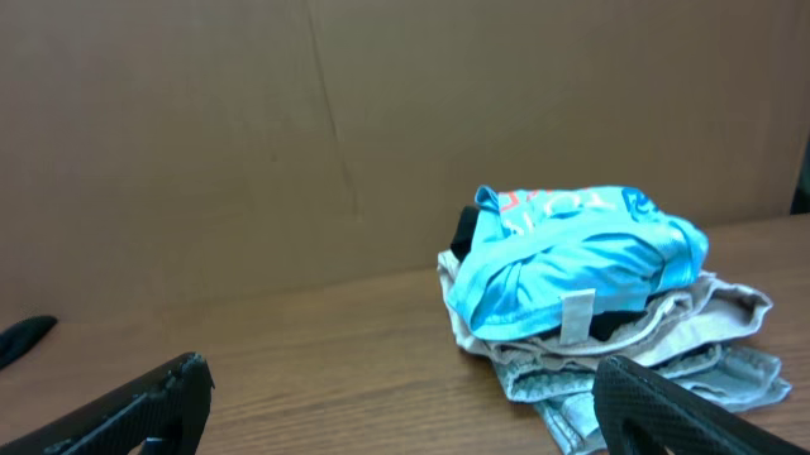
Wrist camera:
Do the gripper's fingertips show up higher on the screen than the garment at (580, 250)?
no

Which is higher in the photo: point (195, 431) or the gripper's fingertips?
the gripper's fingertips

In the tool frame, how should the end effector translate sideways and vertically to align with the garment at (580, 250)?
15 cm to the right, 9 cm down

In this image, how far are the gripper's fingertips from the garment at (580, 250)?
approximately 29 cm

